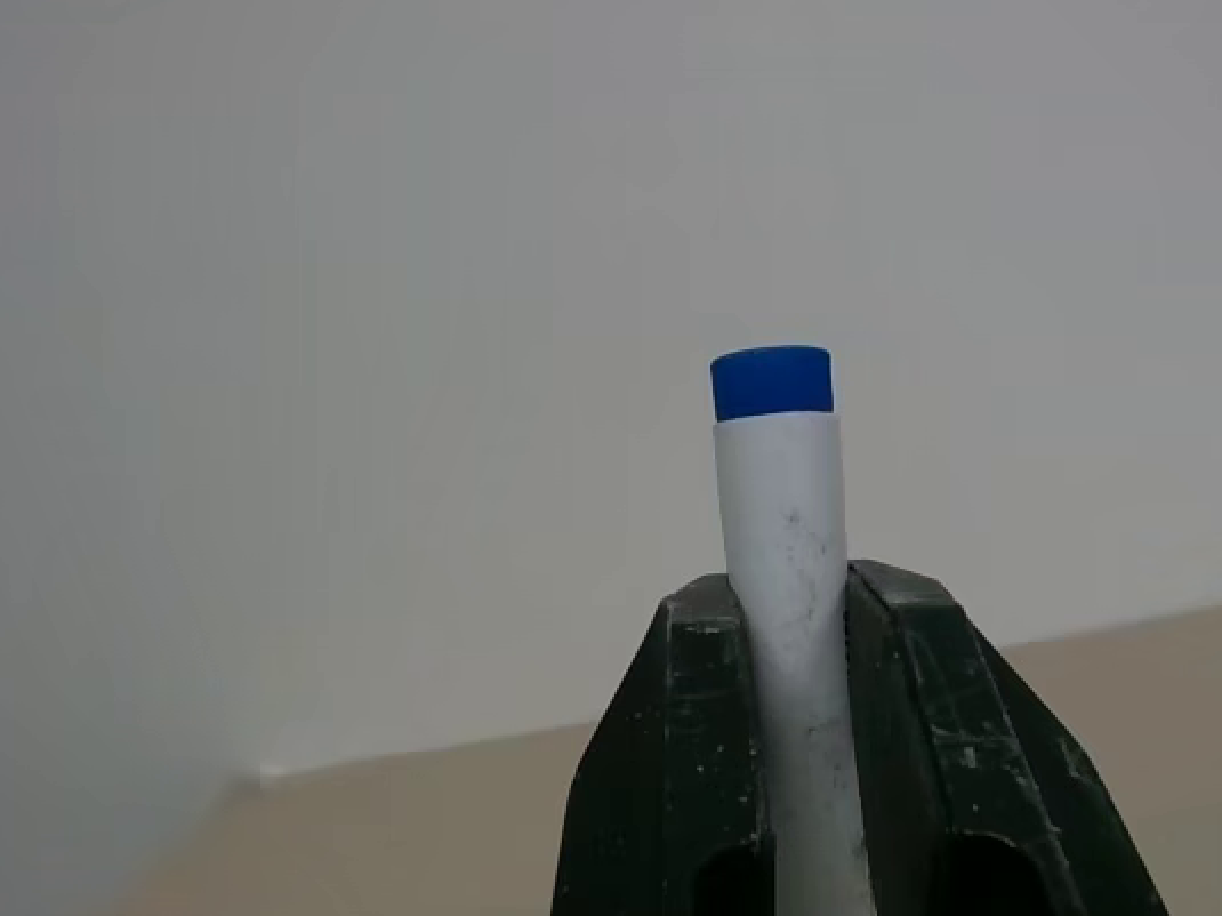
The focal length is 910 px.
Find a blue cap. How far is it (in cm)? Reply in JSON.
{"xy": [761, 380], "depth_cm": 9.0}
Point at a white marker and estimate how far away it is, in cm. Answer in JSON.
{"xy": [777, 439], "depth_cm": 8.9}
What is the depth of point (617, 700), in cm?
7.3
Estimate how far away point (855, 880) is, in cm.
8.9
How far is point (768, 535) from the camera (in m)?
0.089
